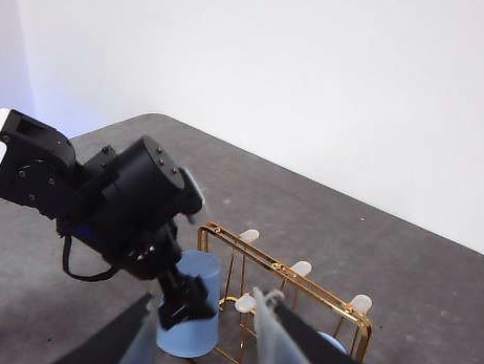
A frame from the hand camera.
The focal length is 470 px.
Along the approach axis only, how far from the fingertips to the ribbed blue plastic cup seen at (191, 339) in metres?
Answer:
0.340
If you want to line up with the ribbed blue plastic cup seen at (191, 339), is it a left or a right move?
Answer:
left
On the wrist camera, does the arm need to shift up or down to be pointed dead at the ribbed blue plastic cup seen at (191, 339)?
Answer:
down
